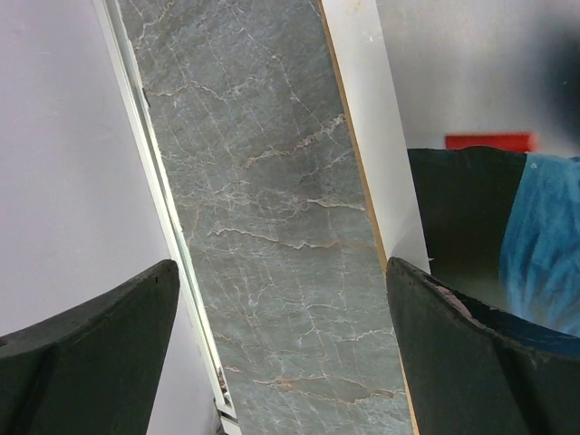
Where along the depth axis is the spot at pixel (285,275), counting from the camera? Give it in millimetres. Roughly 190 millimeters.
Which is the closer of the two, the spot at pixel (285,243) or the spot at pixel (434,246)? The spot at pixel (434,246).
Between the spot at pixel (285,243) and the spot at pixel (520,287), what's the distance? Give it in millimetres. Roughly 94 millimeters.
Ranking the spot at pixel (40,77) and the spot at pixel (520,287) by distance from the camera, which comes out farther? The spot at pixel (40,77).
